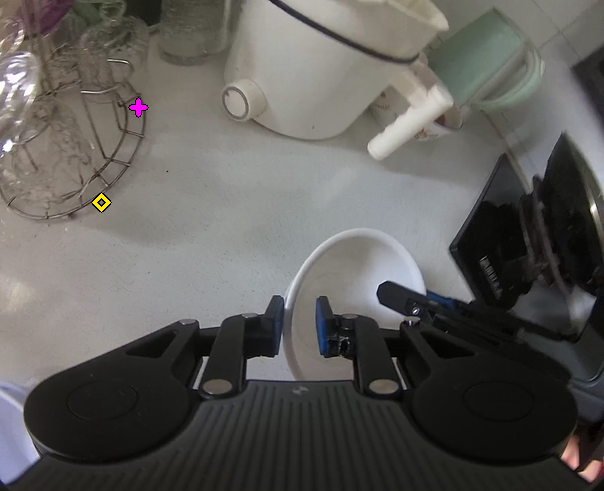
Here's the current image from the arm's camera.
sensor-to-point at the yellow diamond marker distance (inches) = 7.6
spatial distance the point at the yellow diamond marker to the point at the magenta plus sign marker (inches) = 4.2
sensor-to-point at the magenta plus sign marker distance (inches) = 8.9
